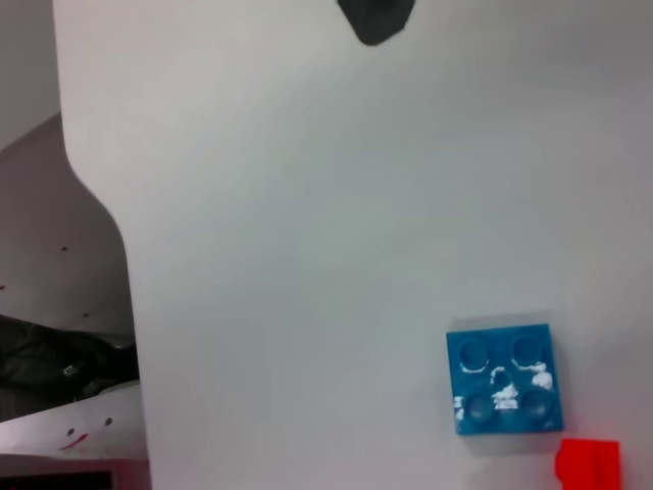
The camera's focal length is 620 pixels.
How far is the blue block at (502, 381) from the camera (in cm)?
18.5
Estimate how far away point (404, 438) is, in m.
0.199
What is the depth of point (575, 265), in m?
0.197
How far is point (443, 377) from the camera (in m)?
0.200
